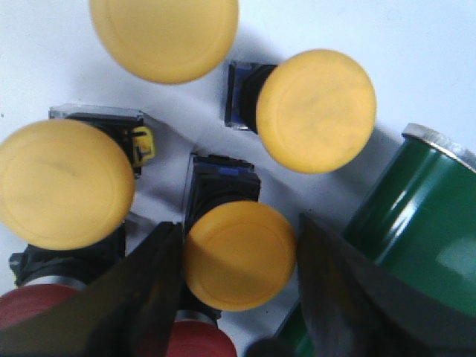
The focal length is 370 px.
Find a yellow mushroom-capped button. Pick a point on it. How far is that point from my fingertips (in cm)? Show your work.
Where the fingertips would meet: at (237, 267), depth: about 11.6 cm
Yellow mushroom-capped button: at (316, 107), depth: about 11.0 cm
Forward = object depth - fingertip depth = 11.0 - 11.6 = -0.6 cm
Right of the fingertips: about 2.4 cm
Down from the fingertips: about -5.0 cm
Distance = sqrt(forward^2 + right^2 + down^2) = sqrt((-0.6)^2 + 2.4^2 + (-5.0)^2) = 5.6 cm
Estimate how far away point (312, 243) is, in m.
0.104
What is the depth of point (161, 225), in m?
0.112
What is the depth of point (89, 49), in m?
0.162
